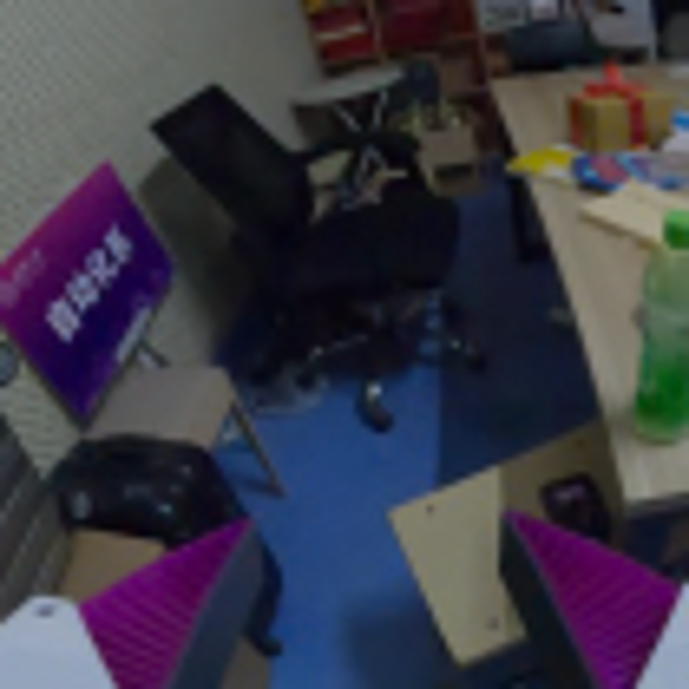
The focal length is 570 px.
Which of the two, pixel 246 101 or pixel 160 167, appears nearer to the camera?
pixel 160 167

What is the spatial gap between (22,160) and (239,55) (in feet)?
4.504

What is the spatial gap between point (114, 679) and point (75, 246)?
1.383 metres

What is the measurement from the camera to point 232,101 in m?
1.650

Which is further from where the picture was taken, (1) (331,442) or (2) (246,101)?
(2) (246,101)

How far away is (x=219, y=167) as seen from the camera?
59.03 inches

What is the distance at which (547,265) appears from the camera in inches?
84.91

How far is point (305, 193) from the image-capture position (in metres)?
1.762

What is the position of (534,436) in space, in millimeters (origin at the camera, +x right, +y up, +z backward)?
(513, -257, -1490)

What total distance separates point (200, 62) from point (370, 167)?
939 millimetres

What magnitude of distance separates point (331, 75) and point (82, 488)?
3009mm

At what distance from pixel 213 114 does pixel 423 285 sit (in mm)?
820

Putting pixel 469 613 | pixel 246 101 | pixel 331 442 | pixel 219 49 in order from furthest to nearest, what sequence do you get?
pixel 246 101 > pixel 219 49 > pixel 331 442 > pixel 469 613

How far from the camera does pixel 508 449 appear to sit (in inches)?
58.46

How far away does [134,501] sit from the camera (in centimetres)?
89.3

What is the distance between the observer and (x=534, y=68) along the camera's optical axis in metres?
2.226

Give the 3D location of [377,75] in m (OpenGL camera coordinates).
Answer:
(0.160, 1.409, -2.782)

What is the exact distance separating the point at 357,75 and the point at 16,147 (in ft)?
7.339

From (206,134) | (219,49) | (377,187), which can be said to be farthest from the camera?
(377,187)

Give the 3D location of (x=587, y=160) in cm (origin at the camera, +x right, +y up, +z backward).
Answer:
(45.2, 33.8, -96.3)

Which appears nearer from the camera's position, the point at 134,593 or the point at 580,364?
the point at 134,593

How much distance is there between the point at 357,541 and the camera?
1.375 metres

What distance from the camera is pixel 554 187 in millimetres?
982
